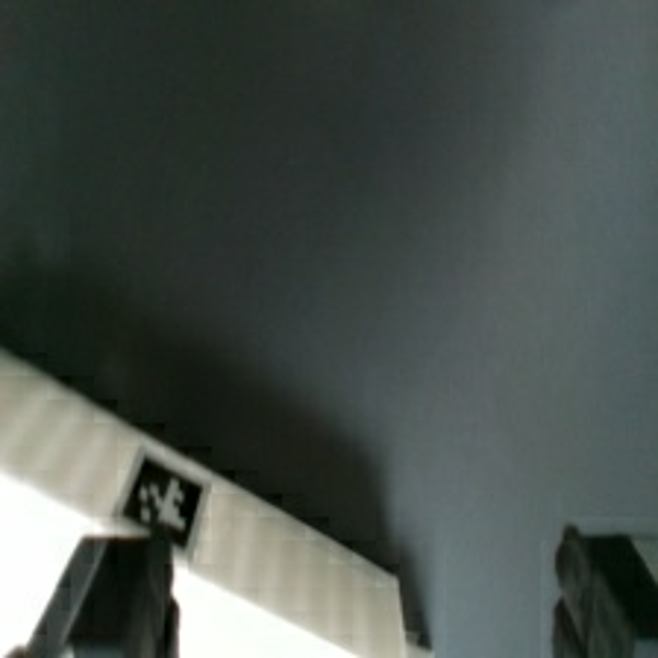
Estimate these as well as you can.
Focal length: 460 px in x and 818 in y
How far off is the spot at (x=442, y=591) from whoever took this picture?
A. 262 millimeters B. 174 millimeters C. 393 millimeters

B. 174 millimeters

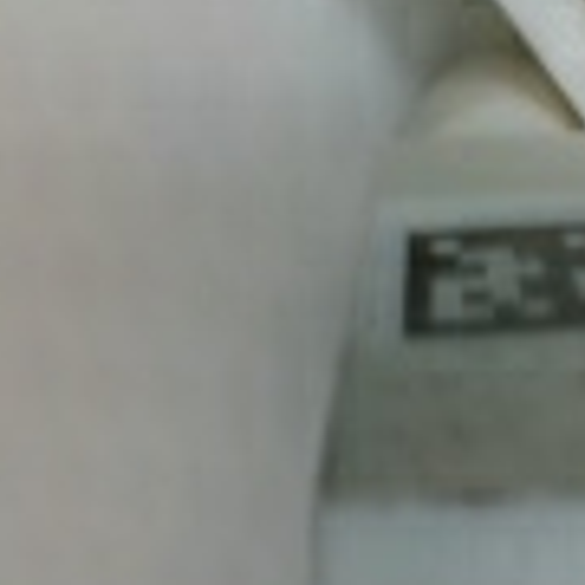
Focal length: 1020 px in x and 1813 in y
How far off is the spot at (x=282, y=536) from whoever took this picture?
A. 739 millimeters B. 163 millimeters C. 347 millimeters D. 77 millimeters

B. 163 millimeters

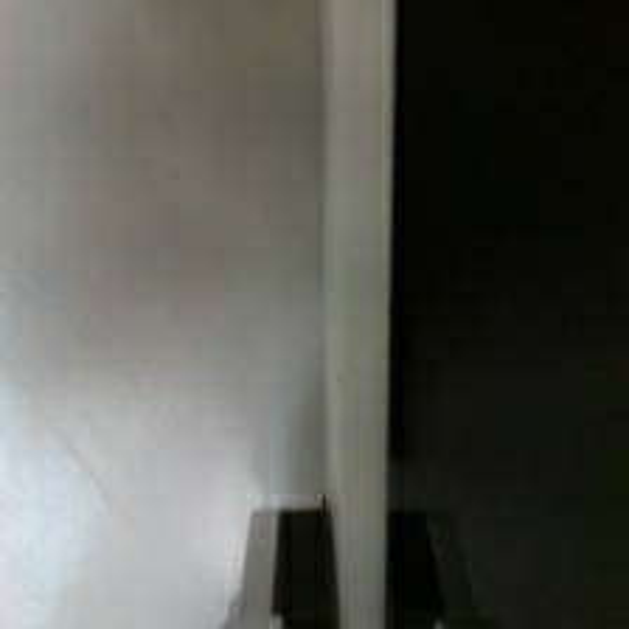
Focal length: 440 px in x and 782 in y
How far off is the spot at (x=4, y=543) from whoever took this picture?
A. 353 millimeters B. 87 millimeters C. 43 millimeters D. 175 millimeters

B. 87 millimeters

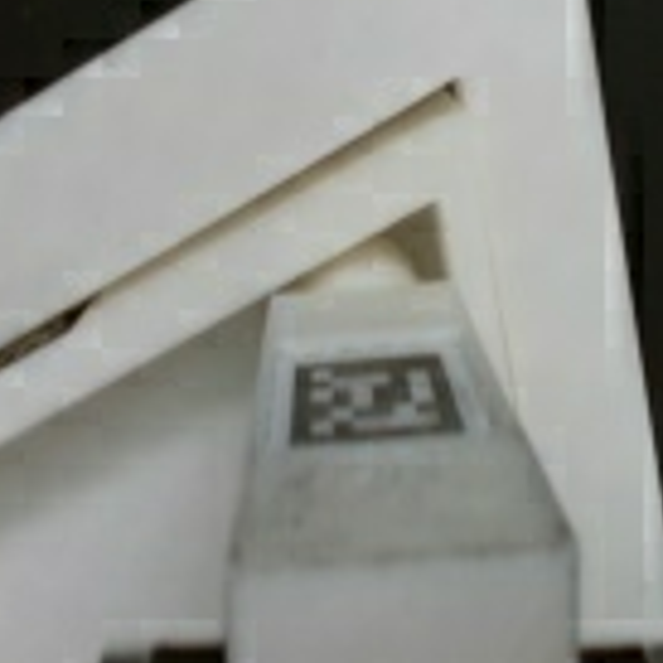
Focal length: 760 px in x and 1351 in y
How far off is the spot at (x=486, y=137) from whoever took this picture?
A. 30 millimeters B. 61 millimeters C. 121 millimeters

C. 121 millimeters

